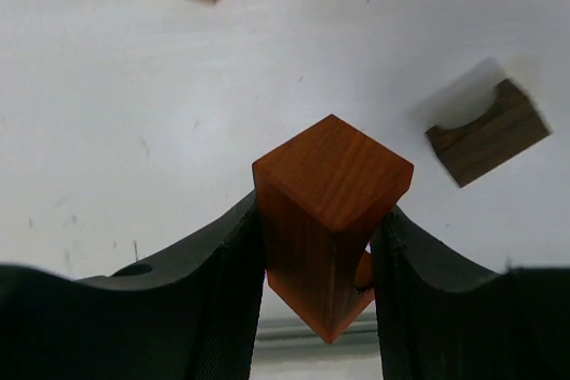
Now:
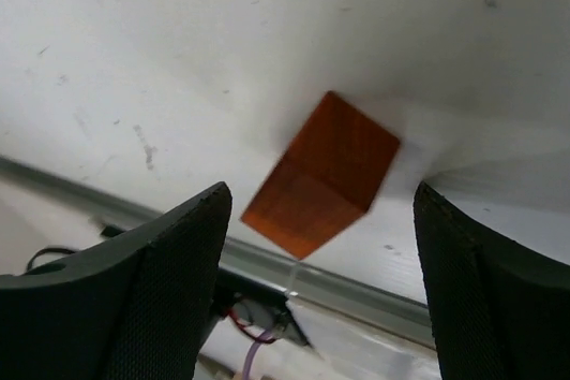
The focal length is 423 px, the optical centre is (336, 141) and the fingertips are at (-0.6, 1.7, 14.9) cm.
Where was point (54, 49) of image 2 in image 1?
[69, 200]
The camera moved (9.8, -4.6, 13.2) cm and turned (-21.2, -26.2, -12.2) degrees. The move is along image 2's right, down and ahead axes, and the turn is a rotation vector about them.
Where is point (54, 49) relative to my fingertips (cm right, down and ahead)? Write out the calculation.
Same point in image 1: (69, 200)
Lens distortion: small
Without the rotation = (69, 200) rotated by (21.2, 26.2, 12.2) degrees = (297, 11)
Shift in x = 297 - 54 = 243 px
Pixels from centre = 297 - 336 = -39 px
Depth = (focal length · move right - pixels from centre · move ahead) / shift = (423 · 9.8 - (-39) · 13.2) / 243 = (4145.4 - (-514.8)) / 243 = 4660.2 / 243 = 19.2 cm
Right of the camera ≈ -13.0 cm
Down from the camera ≈ -4.2 cm
From the fingertips = (right, down, depth) - fingertips = (-13.0, -4.2, 19.2) - (-0.6, 1.7, 14.9) = (-12.4, -5.9, 4.3) cm
Would closing now pinch that exact spot? no
